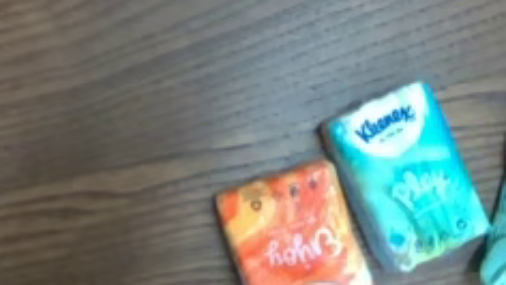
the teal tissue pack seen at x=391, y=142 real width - 5 cm.
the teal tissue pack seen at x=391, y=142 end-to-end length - 7 cm.
